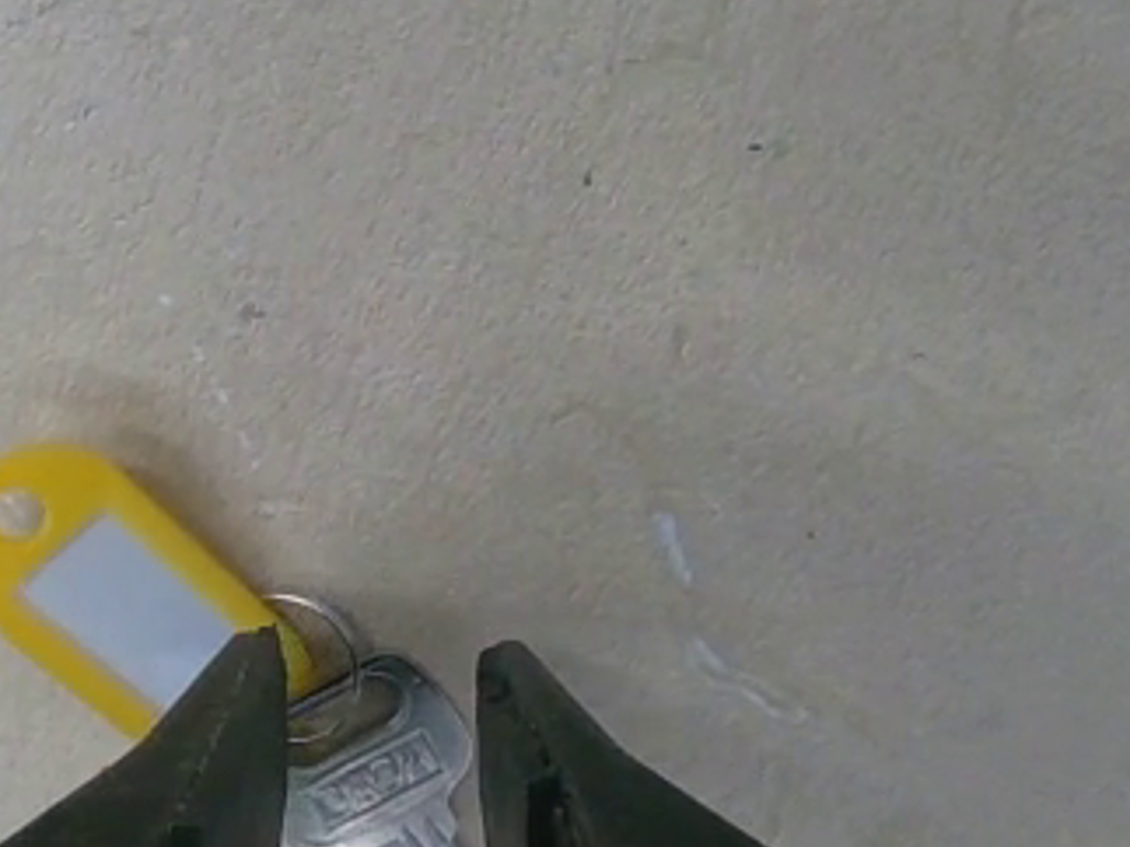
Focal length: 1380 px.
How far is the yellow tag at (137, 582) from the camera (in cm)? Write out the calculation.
Real span ≈ 2.2 cm
Opposite edges: (54, 674), (184, 533)
Span in pixels = √((184 - 54)² + (674 - 533)²) = 192 px
Depth = focal length · real span / span in pixels = 1380 · 2.2 / 192 = 15.8 cm
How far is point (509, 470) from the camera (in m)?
0.154
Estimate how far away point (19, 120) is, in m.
0.144
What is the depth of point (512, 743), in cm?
11.2
